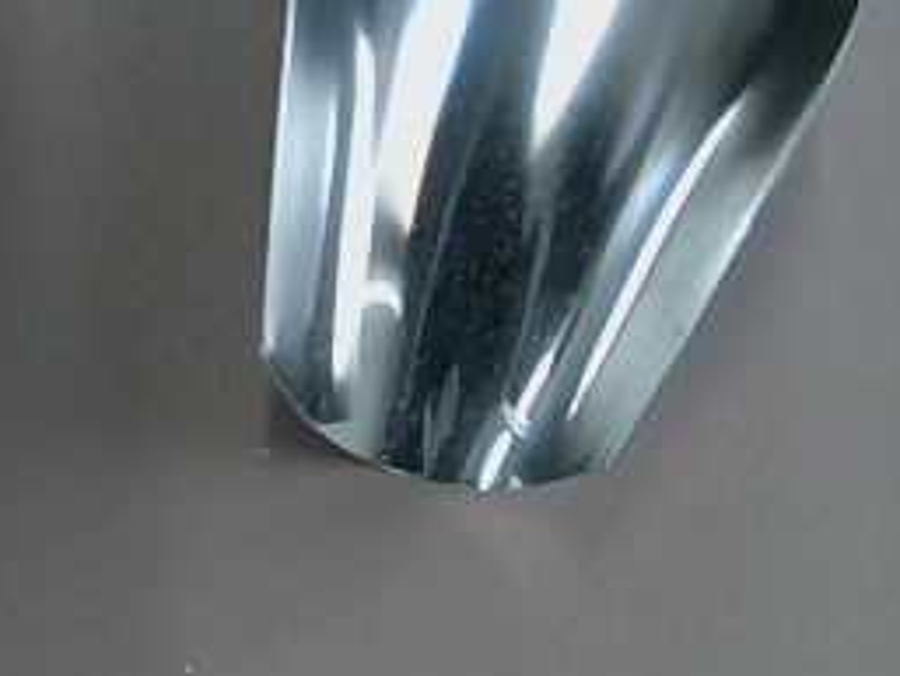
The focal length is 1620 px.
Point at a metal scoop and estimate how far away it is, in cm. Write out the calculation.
Pixel: (576, 92)
Opposite edges: (288, 7), (810, 111)
Size in pixels = √((810 − 288)² + (111 − 7)²) = 532 px
Real size ≈ 9.3 cm
Depth = focal length × real size ÷ size in pixels = 1620 × 9.3 ÷ 532 = 28.3 cm
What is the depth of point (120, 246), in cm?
31.6
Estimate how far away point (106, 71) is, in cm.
31.6
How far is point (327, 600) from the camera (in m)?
0.31
